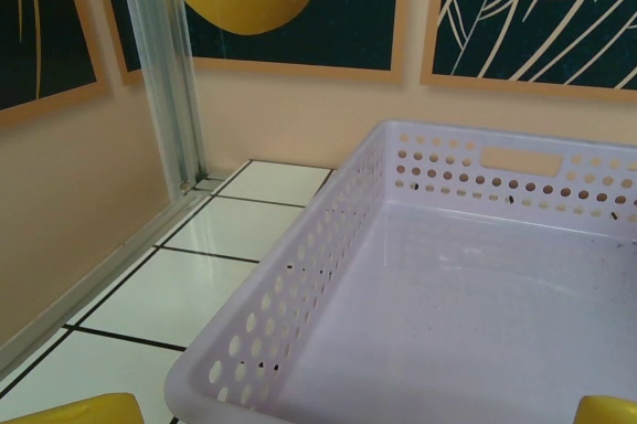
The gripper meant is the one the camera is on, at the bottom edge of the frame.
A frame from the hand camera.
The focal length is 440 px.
How distant is the white basket @ (x=411, y=349) from the gripper fingertips? No need to be exact.
18 cm
